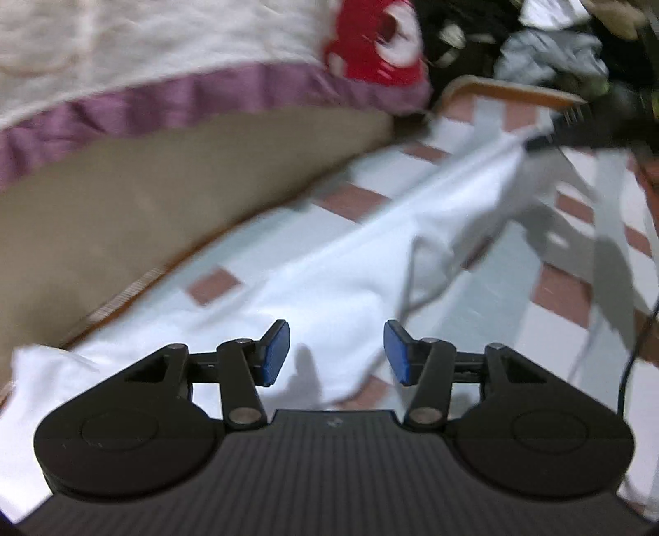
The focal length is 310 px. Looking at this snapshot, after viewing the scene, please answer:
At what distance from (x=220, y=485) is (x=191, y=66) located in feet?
0.878

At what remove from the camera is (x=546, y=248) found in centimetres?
27.7

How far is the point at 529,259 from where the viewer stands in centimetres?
26.6

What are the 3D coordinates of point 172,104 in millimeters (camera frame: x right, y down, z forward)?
(-131, -124, 206)

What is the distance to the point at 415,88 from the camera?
413mm

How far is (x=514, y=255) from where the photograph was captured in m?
0.272

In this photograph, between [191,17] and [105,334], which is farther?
[105,334]

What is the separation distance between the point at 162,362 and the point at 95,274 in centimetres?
22.8

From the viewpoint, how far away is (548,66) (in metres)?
0.388

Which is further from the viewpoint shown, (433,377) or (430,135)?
(430,135)

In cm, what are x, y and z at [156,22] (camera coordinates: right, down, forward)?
(-14.2, -18.8, 16.3)

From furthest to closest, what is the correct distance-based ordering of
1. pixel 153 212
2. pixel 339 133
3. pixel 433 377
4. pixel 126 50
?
pixel 339 133 → pixel 153 212 → pixel 126 50 → pixel 433 377

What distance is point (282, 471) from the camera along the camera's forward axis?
0.045 m

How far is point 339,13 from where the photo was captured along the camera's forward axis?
0.295 metres

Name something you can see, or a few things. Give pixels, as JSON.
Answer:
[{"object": "white garment", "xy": [329, 264]}]

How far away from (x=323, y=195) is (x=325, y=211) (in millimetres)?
38

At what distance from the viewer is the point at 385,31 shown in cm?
34.6

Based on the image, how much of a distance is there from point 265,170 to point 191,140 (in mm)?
101
